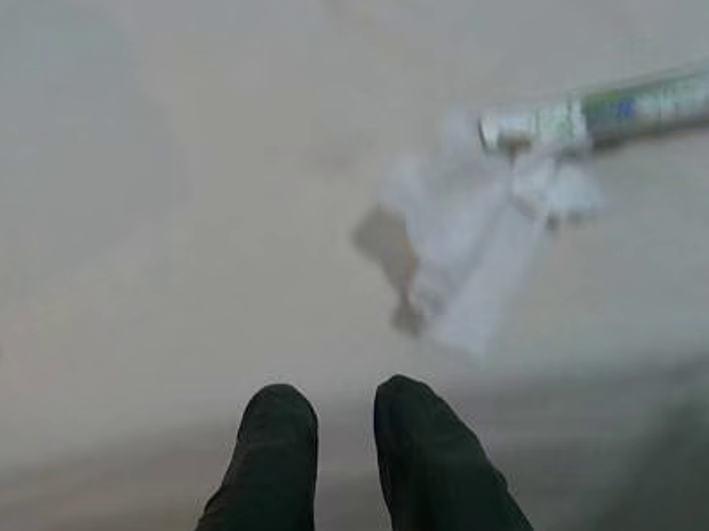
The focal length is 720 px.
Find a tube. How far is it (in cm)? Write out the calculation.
Location: (656, 100)
Edge pixels: (650, 81), (661, 133)
Span in pixels = sqrt((661 - 650)^2 + (133 - 81)^2) = 53 px
Physical span: about 2.5 cm
Distance = focal length * physical span / span in pixels = 720 * 2.5 / 53 = 34.0 cm
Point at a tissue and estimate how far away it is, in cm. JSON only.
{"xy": [475, 239], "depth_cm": 30.4}
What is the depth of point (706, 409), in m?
0.292
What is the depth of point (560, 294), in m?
0.292
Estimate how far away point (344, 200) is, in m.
0.319
